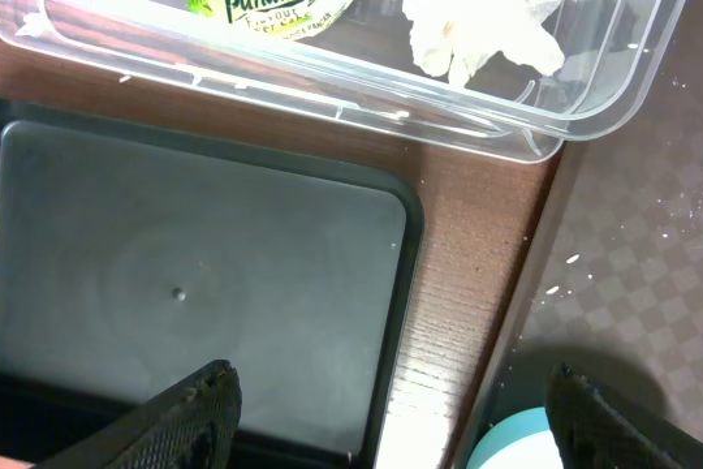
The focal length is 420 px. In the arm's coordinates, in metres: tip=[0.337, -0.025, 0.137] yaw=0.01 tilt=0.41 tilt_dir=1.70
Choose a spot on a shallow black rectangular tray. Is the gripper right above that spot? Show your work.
Shallow black rectangular tray: at (80, 252)
Where the gripper would land: (403, 282)
Gap right in the picture ≈ -0.197 m
Gap up in the picture ≈ 0.014 m
Picture right, in the arm's axes = (cos(yaw), sin(yaw)) = (cos(0.01), sin(0.01)) = (1.000, 0.010)
Picture up, in the arm's axes = (-sin(yaw), cos(yaw)) = (-0.010, 1.000)
Move = gap right × picture right + gap up × picture up = -0.197 × (1.000, 0.010) + 0.014 × (-0.010, 1.000) = (-0.197, 0.012) m
Target = tip + move = (0.337, -0.025) + (-0.197, 0.012) = (0.140, -0.013) m
Length of the move = √((-0.197)² + 0.012²) = 0.197 m
Lined up (within 0.02 m)? 0.197 ≥ 0.02, so no
